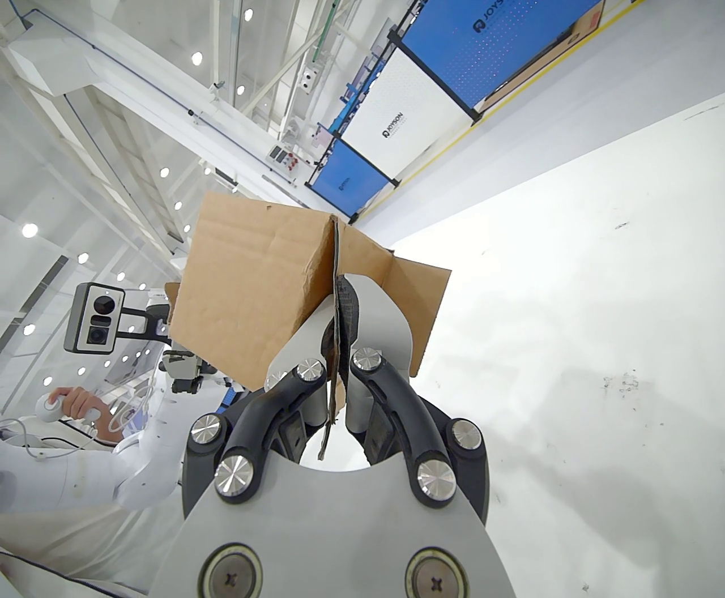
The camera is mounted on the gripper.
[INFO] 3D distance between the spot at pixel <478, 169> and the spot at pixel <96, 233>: 5.59 meters
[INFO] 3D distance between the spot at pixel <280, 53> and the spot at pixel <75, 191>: 3.90 meters
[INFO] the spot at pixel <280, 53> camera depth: 4.52 meters
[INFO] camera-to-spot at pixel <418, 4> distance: 2.14 meters
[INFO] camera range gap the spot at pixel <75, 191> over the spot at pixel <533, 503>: 3.49 meters
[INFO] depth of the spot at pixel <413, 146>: 3.18 meters
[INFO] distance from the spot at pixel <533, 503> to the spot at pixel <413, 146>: 3.63 meters
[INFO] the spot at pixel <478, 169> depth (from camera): 2.05 meters
